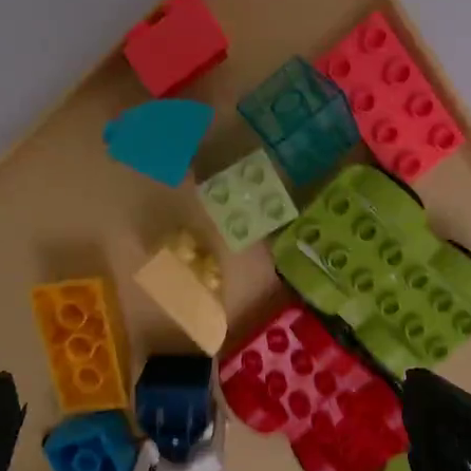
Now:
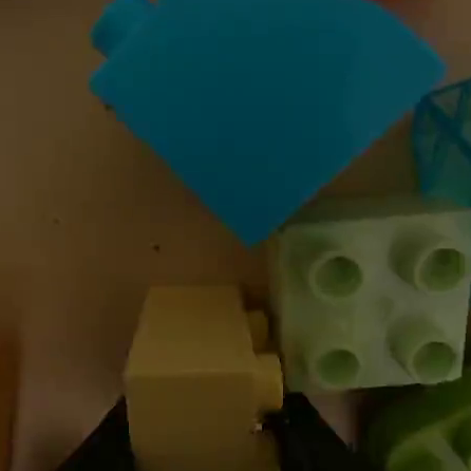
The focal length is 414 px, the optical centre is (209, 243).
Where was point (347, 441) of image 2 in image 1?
on the gripper
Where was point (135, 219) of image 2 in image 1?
[143, 202]
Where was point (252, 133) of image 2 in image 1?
[162, 152]
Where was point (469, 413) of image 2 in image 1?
[306, 230]
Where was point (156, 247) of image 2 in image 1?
[156, 211]
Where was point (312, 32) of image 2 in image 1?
[167, 115]
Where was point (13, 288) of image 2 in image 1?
[102, 251]
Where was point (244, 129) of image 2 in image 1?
[159, 152]
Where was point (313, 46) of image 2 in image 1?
[169, 119]
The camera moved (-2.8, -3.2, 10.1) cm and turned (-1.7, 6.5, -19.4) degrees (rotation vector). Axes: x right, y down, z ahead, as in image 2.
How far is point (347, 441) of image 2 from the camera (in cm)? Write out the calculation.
In image 1: it moves with the camera, so can't triangulate
Depth by eye ≈ 6.2 cm
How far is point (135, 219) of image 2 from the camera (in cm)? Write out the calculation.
In image 1: (143, 202)
Lens distortion: small
Without the rotation = (143, 202) rotated by (1.7, -6.5, 19.4) degrees = (114, 161)
Disparity in y = 161 − 219 = -58 px
Pixels from centre = 161 − 243 = -82 px
Depth = (focal length × move down − pixels from centre × move ahead) ÷ disparity = (414 × (-3.2) − (-82) × 10.1) ÷ (-58) = (-1324.8 − (-828.2)) ÷ (-58) = -496.6 ÷ (-58) = 8.6 cm
